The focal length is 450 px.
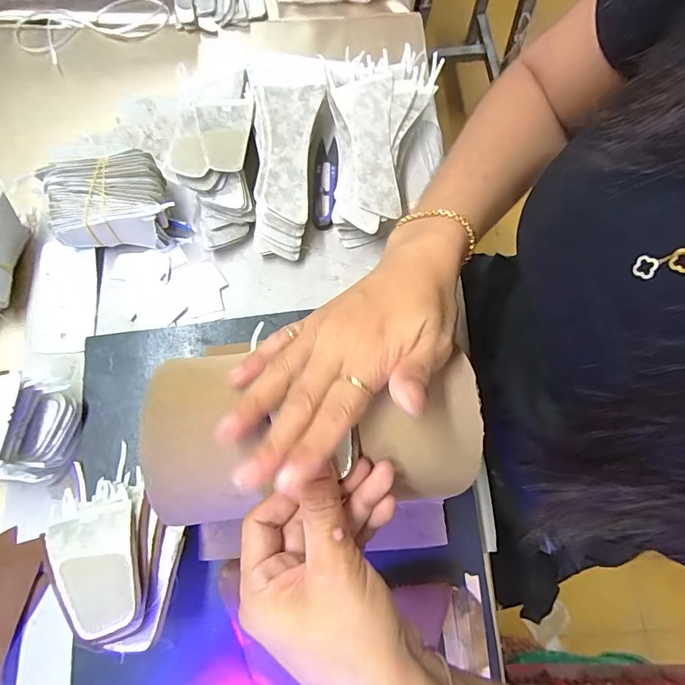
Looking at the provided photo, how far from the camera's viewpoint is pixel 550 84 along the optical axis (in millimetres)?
311

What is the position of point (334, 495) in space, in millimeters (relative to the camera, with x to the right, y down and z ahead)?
(-4, 75, 219)

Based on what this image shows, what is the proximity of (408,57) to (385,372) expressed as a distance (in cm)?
38.0

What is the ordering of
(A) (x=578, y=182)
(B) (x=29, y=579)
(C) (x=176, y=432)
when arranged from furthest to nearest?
1. (B) (x=29, y=579)
2. (C) (x=176, y=432)
3. (A) (x=578, y=182)

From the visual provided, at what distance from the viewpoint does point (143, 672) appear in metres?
0.321

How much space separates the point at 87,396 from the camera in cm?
36.4

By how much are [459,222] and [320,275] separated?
17.1cm

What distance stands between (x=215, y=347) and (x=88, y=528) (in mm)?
150

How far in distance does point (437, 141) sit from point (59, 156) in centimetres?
38.2

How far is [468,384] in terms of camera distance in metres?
0.248

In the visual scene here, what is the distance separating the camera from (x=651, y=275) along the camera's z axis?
0.626 ft

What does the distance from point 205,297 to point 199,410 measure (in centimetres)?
18.5

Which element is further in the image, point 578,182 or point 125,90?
point 125,90

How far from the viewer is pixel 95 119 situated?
44.6cm

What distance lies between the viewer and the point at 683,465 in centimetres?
17.4

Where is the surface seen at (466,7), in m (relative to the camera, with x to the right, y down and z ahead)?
(0.365, -0.985, 1.317)

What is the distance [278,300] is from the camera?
41.0 centimetres

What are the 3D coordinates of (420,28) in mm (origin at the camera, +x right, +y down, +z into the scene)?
(87, -352, 501)

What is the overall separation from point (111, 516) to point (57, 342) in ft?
0.578

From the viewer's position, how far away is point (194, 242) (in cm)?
41.9

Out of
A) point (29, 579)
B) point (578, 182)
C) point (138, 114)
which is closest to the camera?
point (578, 182)

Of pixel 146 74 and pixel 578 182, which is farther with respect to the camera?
pixel 146 74

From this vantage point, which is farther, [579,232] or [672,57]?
[579,232]
